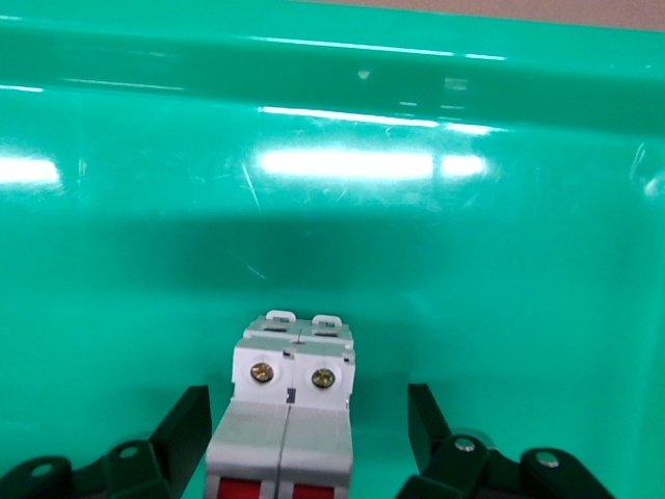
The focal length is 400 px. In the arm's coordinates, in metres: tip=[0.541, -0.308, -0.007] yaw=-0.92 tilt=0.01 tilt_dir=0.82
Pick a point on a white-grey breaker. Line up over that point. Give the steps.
White-grey breaker: at (289, 411)
Where the gripper would land: (308, 397)
Gap right in the image ~ -0.003 m
Gap up in the image ~ 0.019 m (measured in the arm's xy plane; from this camera angle, the point appears below the landing spot)
Image right, in the arm's axes = (cos(yaw), sin(yaw)) = (cos(-0.92), sin(-0.92)) = (0.606, -0.796)
Image up, in the arm's axes = (-sin(yaw), cos(yaw)) = (0.796, 0.606)
Move = gap right * image right + gap up * image up = -0.003 * (0.606, -0.796) + 0.019 * (0.796, 0.606) = (0.013, 0.014) m
Target = tip + move = (0.541, -0.308) + (0.013, 0.014) = (0.554, -0.294) m
Length of the move = sqrt(0.013**2 + 0.014**2) = 0.019 m
Lined up before moving (within 0.02 m)? 0.019 < 0.02, so yes
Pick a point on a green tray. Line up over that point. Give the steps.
Green tray: at (333, 208)
Where the gripper would land: (308, 397)
Gap right in the image ~ 0.011 m
Gap up in the image ~ 0.077 m
Image right, in the arm's axes = (cos(yaw), sin(yaw)) = (cos(-0.92), sin(-0.92)) = (0.606, -0.796)
Image up, in the arm's axes = (-sin(yaw), cos(yaw)) = (0.796, 0.606)
Move = gap right * image right + gap up * image up = 0.011 * (0.606, -0.796) + 0.077 * (0.796, 0.606) = (0.068, 0.038) m
Target = tip + move = (0.541, -0.308) + (0.068, 0.038) = (0.609, -0.270) m
Length of the move = sqrt(0.068**2 + 0.038**2) = 0.078 m
Lined up before moving (within 0.02 m)? 0.078 >= 0.02, so no
